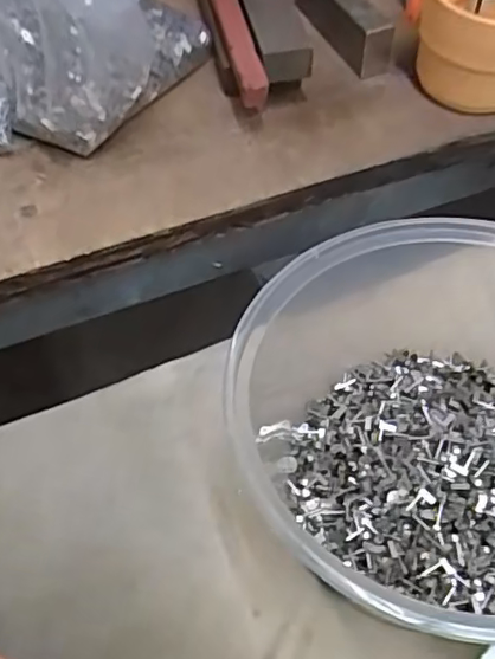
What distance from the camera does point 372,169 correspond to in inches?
12.88

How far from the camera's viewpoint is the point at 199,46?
0.371 meters

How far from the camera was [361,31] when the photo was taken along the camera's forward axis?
0.353 meters

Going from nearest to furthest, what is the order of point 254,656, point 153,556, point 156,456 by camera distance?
point 254,656, point 153,556, point 156,456

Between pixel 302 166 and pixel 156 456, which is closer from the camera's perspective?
pixel 156 456

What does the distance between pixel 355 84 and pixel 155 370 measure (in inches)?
7.11

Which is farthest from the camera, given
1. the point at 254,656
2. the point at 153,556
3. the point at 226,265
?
the point at 226,265

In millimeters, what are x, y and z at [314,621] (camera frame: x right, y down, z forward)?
(22, 98, 222)

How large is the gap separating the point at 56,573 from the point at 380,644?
114 millimetres

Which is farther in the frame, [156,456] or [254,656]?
[156,456]

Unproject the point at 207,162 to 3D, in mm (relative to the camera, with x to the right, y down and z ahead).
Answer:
(-18, -77, 332)

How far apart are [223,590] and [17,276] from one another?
155mm

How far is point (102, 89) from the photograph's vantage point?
32.4 cm

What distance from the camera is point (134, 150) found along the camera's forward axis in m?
0.337

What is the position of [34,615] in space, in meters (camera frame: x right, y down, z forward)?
(-0.071, 0.096, 0.225)

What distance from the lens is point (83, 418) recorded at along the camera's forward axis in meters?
0.286

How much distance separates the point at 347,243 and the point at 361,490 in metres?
0.086

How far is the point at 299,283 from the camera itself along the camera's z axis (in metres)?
0.230

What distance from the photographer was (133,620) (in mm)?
226

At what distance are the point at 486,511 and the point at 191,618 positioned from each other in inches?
4.16

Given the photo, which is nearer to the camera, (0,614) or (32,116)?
(0,614)

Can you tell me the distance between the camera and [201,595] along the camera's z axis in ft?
0.757
